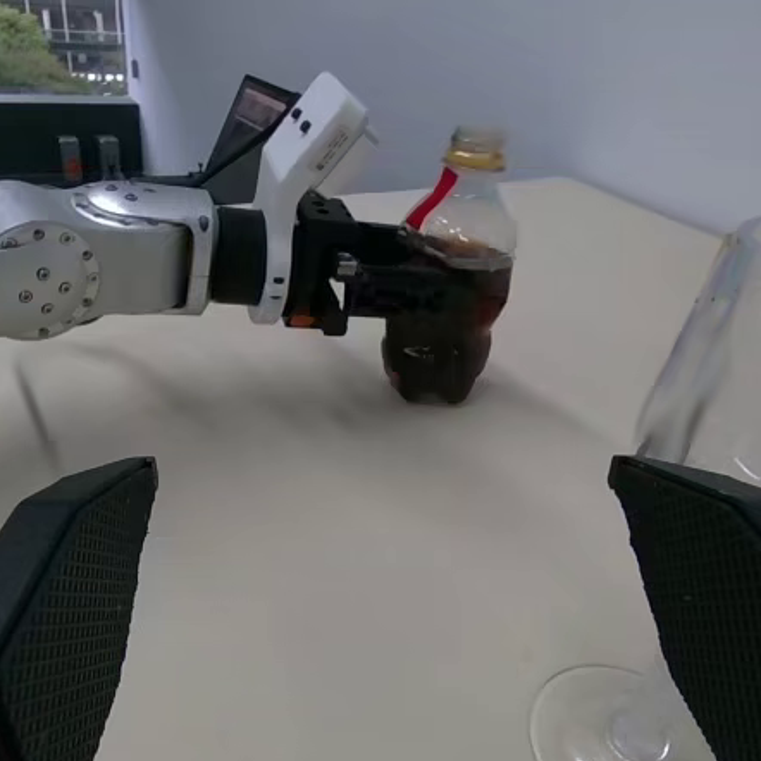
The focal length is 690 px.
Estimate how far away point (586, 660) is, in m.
0.24
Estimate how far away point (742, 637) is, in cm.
7.3
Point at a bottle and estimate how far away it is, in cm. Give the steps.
Location: (458, 231)
Endpoints: (432, 400), (476, 130)
Size in pixels = √((476 - 432)² + (400 - 130)²) = 274 px
Physical size ≈ 14.5 cm
Distance = focal length × physical size / size in pixels = 690 × 14.5 / 274 = 36.5 cm
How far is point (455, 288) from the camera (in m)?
0.35
